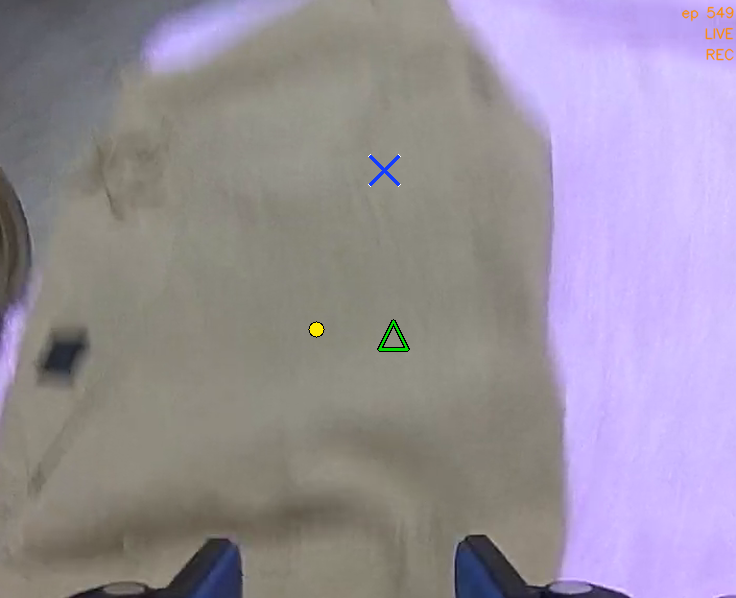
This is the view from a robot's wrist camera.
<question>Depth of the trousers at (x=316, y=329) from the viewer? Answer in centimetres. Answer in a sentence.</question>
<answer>The trousers at (x=316, y=329) lies at roughly 28.1 centimetres from the camera.</answer>
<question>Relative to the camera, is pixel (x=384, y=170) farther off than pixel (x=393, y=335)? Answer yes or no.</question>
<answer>yes</answer>
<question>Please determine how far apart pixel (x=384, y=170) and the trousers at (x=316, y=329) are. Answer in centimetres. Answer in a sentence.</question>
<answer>In the real scene, pixel (x=384, y=170) and the trousers at (x=316, y=329) are separated by 7.1 centimetres, point to point.</answer>
